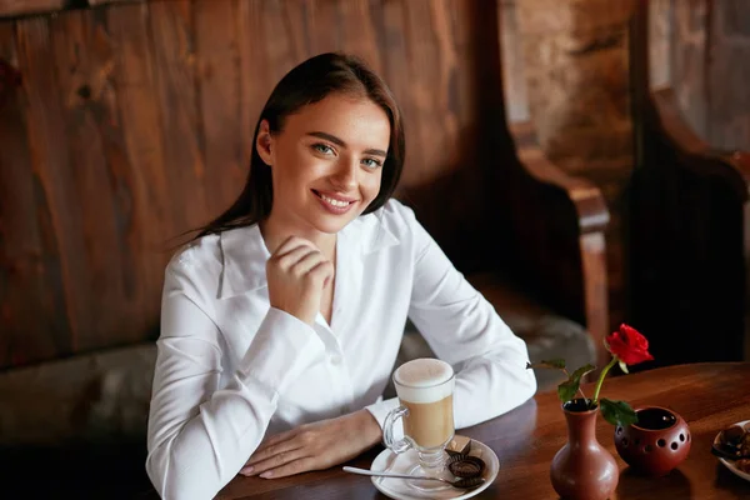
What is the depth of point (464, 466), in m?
1.12
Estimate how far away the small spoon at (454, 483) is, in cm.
110.0
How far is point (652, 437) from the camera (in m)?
1.06
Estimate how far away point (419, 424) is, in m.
1.14
